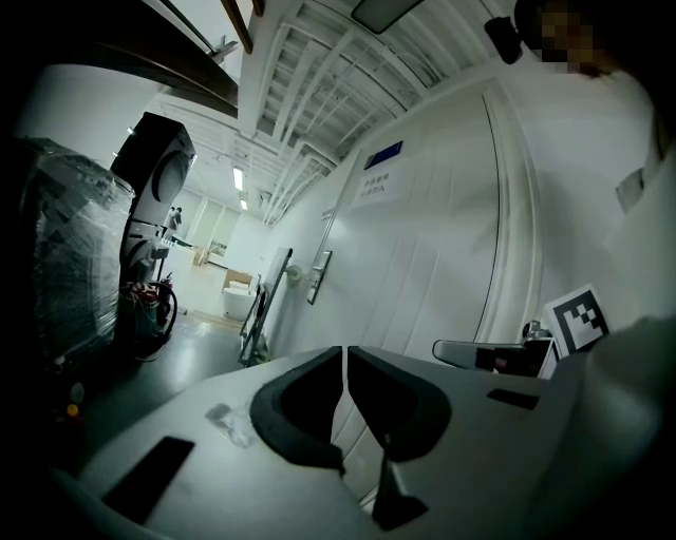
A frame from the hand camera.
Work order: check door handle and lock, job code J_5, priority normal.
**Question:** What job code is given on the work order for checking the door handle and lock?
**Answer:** The job code is J_5.

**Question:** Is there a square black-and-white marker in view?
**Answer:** Yes, there is a square black-and-white marker on the right side.

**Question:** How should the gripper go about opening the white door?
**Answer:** Turn the handle gently first, then move the door slowly without forcing it.

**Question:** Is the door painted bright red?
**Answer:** No, it's white.

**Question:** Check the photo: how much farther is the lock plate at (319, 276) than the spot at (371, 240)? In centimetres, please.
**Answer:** roughly 22.7 cm

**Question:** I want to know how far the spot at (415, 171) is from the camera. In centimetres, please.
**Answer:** roughly 57.7 cm

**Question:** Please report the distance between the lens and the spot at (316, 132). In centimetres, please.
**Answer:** roughly 151.2 cm

